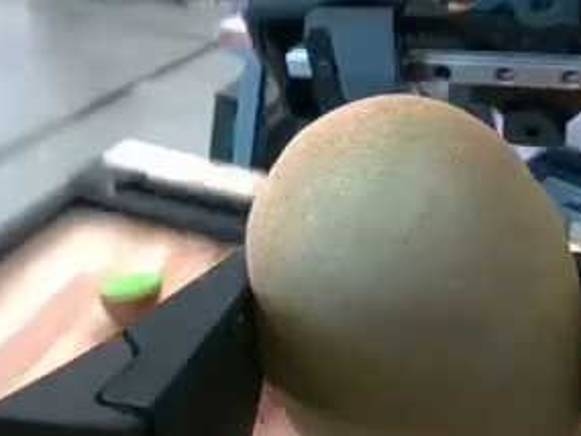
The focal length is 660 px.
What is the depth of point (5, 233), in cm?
58.0
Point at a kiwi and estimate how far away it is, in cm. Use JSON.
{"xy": [416, 304], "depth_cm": 8.1}
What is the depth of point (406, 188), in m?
0.080
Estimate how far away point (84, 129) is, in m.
3.193
